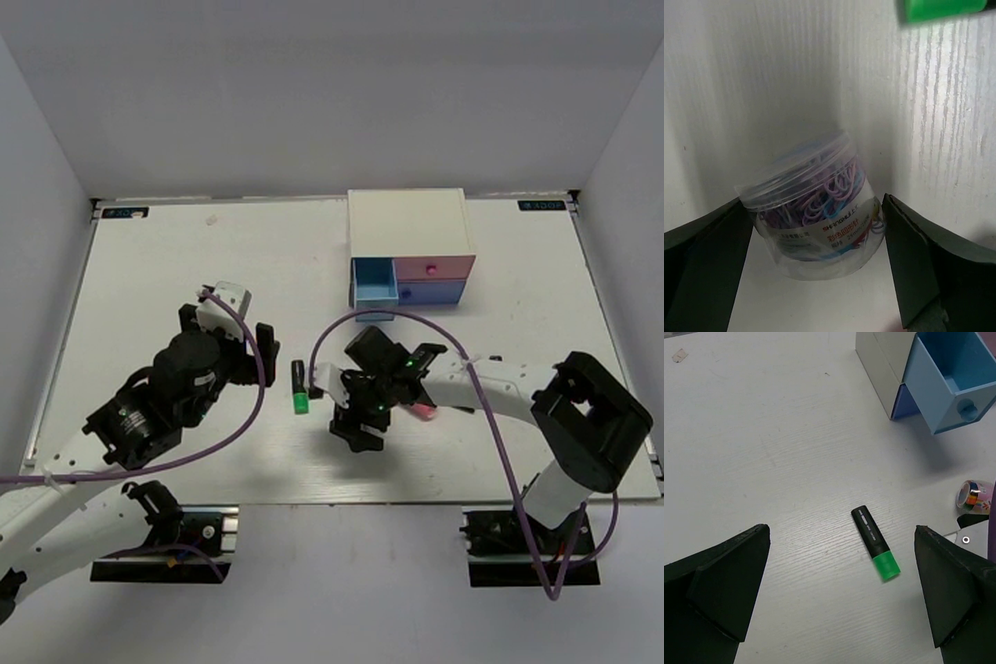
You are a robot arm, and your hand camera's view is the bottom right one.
<question>Looking down the gripper's axis, how far ahead of the tips is the light blue drawer at (955, 373)? Measure in inches. Just the number.</question>
<answer>11.4</answer>
<question>Sideways move to line up with the light blue drawer at (955, 373), please. Measure in inches. Just the number. Use signs: + is right.</question>
<answer>5.9</answer>
<question>How far does the hand need to go straight ahead to be even with the green-capped marker at (875, 543)? Measure in inches. Just the number.</question>
<answer>4.1</answer>
<question>Do I correct left or right to get aligned with the green-capped marker at (875, 543)?</question>
<answer>right</answer>
